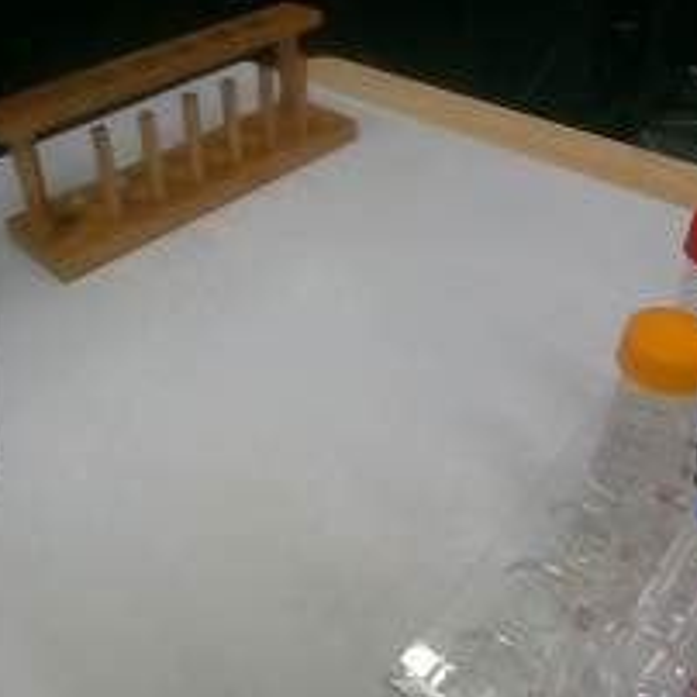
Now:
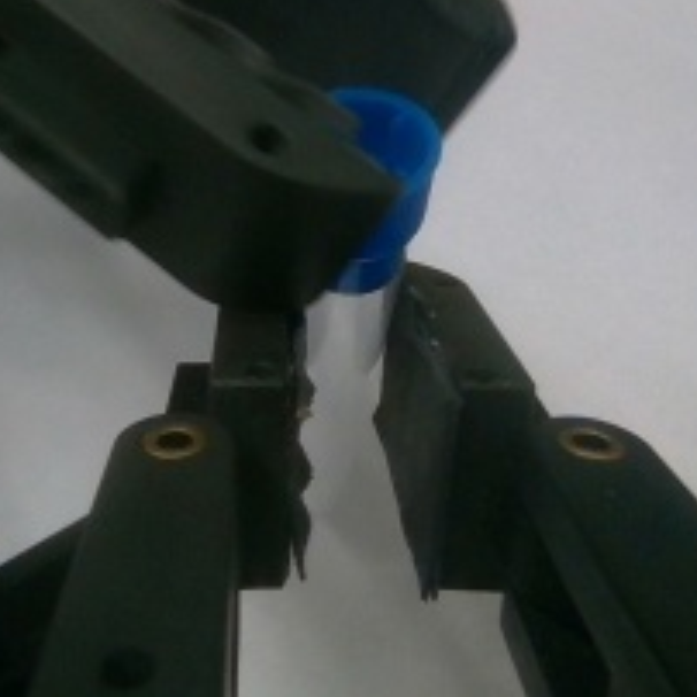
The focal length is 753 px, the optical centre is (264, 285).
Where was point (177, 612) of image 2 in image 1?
on the gripper
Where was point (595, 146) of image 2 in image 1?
[336, 312]
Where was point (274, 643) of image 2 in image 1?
out of view
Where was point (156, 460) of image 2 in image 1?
on the gripper
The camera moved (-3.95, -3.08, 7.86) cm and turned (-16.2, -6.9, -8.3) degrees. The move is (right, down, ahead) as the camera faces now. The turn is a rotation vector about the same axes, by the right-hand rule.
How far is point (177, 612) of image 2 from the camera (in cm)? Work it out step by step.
In image 1: it moves with the camera, so can't triangulate
Depth by eye ≈ 5.3 cm
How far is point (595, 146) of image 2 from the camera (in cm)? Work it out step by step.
In image 1: (336, 312)
Lens distortion: small
Corrected for the turn = (336, 312) rotated by (16.2, 6.9, 8.3) degrees = (444, 112)
Parallax in x = 444 − 595 = -151 px
Pixels from centre = 444 − 264 = 180 px
Depth = (focal length × move right − pixels from centre × move ahead) / parallax = (753 × (-3.95) − 180 × 7.86) / (-151) = (-2974.35 − 1414.8) / (-151) = -4389.15 / (-151) = 29.1 cm
